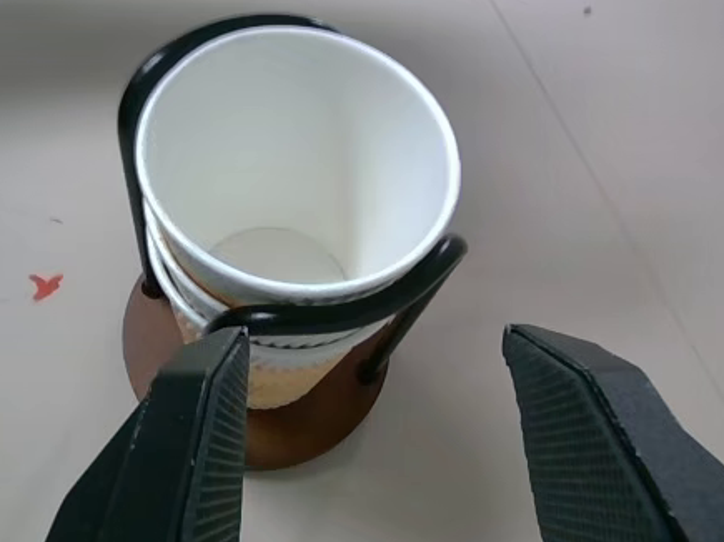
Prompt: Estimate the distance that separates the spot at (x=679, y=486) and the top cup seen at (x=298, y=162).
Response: Roughly 16.3 cm

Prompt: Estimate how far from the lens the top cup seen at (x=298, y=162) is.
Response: Roughly 21.0 cm

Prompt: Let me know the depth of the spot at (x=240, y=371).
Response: Roughly 9.1 cm

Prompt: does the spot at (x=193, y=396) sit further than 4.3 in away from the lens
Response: No

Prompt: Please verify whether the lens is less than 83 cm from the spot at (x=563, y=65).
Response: Yes

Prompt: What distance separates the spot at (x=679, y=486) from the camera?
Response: Roughly 6.6 cm

